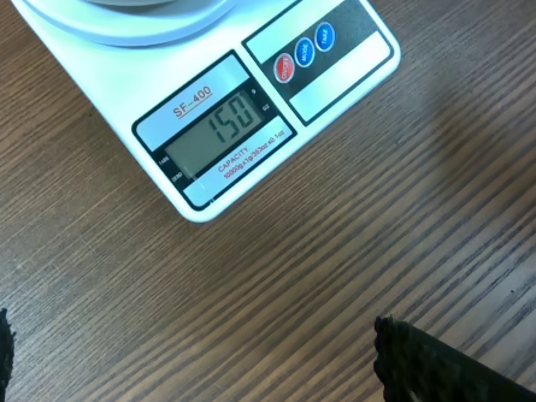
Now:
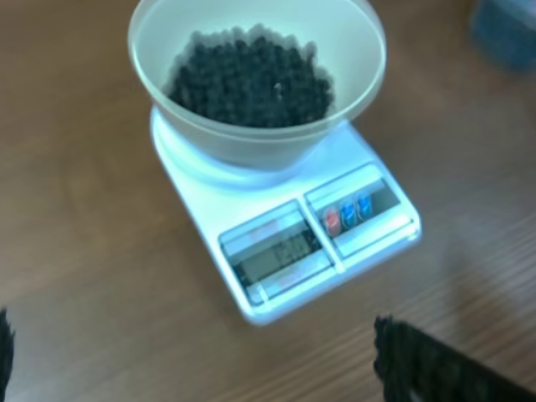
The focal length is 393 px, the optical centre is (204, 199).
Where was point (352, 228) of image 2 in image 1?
[314, 78]
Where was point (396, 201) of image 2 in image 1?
[370, 28]
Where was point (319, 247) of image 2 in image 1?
[274, 113]
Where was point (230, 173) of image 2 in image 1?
[131, 27]
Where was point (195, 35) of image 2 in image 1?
out of view
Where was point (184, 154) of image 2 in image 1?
[55, 7]
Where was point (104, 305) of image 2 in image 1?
[4, 245]
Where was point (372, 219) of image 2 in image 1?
[340, 61]
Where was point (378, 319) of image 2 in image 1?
[354, 191]
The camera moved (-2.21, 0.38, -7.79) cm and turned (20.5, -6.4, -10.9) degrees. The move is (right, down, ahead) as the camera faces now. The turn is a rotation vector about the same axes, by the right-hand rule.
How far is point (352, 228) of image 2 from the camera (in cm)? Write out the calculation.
Same point in image 1: (314, 78)
Lens distortion: small
Corrected for the turn = (314, 78) rotated by (-20.5, 6.4, 10.9) degrees = (366, 247)
Shift in y = 247 - 228 = 19 px
Pixels from centre = 247 - 199 = 48 px
Depth = (focal length * move down - pixels from centre * move ahead) / shift = (393 * 0.38 - 48 * (-7.79)) / 19 = (149.34 - (-373.92)) / 19 = 523.26 / 19 = 27.5 cm
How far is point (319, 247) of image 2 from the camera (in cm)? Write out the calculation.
Same point in image 1: (274, 113)
Lens distortion: small
Corrected for the turn = (274, 113) rotated by (-20.5, 6.4, 10.9) degrees = (322, 274)
Shift in y = 274 - 247 = 27 px
Pixels from centre = 274 - 199 = 75 px
Depth = (focal length * move down - pixels from centre * move ahead) / shift = (393 * 0.38 - 75 * (-7.79)) / 27 = (149.34 - (-584.25)) / 27 = 733.59 / 27 = 27.2 cm
